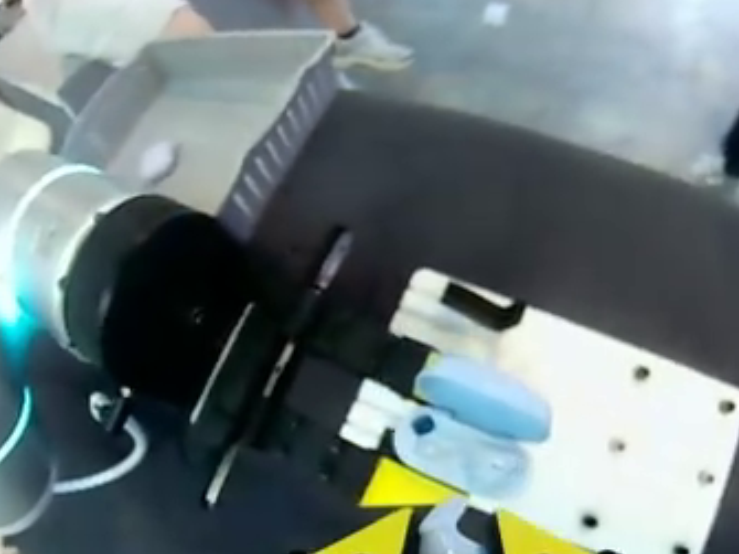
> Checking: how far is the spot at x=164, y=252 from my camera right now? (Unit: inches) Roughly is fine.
That's 6 inches.
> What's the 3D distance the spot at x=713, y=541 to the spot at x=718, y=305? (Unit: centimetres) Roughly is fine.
It's about 20 centimetres.
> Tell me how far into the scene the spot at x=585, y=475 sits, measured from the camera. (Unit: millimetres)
Roughly 285 millimetres from the viewpoint.
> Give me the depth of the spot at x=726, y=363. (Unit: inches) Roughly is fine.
The spot at x=726, y=363 sits about 11 inches away.
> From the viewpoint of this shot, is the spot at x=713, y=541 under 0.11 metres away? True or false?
False
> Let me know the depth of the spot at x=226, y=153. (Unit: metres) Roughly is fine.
Approximately 0.52 metres.
